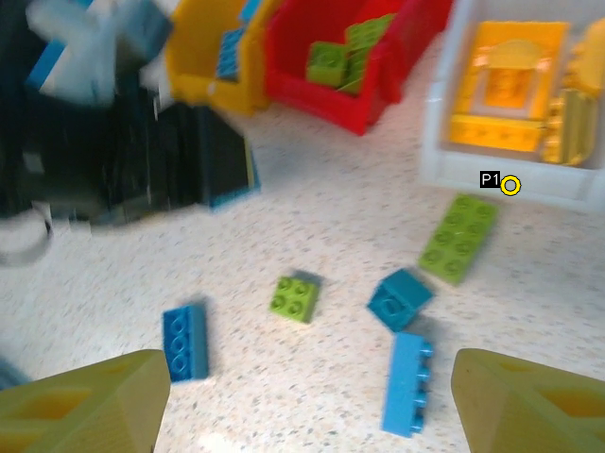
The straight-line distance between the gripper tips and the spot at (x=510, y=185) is 0.223 m.
